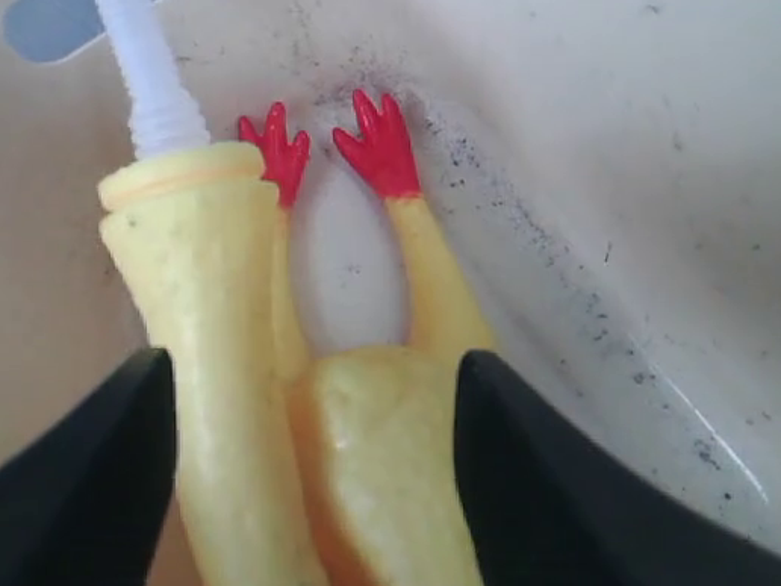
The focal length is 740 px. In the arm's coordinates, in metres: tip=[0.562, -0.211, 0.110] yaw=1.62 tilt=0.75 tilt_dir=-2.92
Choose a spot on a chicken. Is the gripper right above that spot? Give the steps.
Chicken: at (317, 486)
Going straight down, the gripper lands at: (350, 425)
Offset right in the picture ≈ -0.008 m
Offset up in the picture ≈ -0.013 m
Picture right, in the arm's axes = (cos(yaw), sin(yaw)) = (cos(1.62), sin(1.62)) = (-0.049, 0.999)
Picture up, in the arm's axes = (-sin(yaw), cos(yaw)) = (-0.999, -0.049)
Move = offset right * picture right + offset up * picture up = -0.008 * (-0.049, 0.999) + (-0.013) * (-0.999, -0.049) = (0.013, -0.007) m
Goal = tip + move = (0.562, -0.211) + (0.013, -0.007) = (0.575, -0.218) m
Length of the move = sqrt(0.013^2 + (-0.007)^2) = 0.015 m
Lined up (within 0.02 m)? 0.015 < 0.02, so yes
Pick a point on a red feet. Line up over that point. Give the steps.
Red feet: at (380, 153)
Going straight down, the gripper lands at: (350, 425)
Offset right in the picture ≈ 0.005 m
Offset up in the picture ≈ 0.100 m
Picture right, in the arm's axes = (cos(yaw), sin(yaw)) = (cos(1.62), sin(1.62)) = (-0.049, 0.999)
Picture up, in the arm's axes = (-sin(yaw), cos(yaw)) = (-0.999, -0.049)
Move = offset right * picture right + offset up * picture up = 0.005 * (-0.049, 0.999) + 0.100 * (-0.999, -0.049) = (-0.100, 0.000) m
Goal = tip + move = (0.562, -0.211) + (-0.100, 0.000) = (0.462, -0.211) m
Length of the move = sqrt((-0.100)^2 + 0.000^2) = 0.100 m
Already lined up (within 0.02 m)? 0.100 >= 0.02, so no
